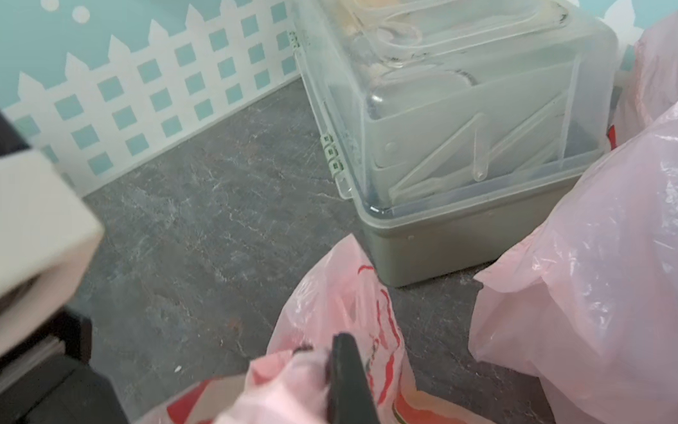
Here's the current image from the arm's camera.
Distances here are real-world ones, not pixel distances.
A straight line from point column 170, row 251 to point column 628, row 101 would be 481 mm long.
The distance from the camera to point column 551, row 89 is 323 mm.
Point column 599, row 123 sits 348 mm from the camera.
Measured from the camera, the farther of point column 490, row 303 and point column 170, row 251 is point column 170, row 251.
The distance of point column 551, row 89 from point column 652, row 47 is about 114 mm.
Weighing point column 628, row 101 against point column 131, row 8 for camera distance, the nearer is point column 628, row 101.
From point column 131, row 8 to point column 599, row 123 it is 588 mm.
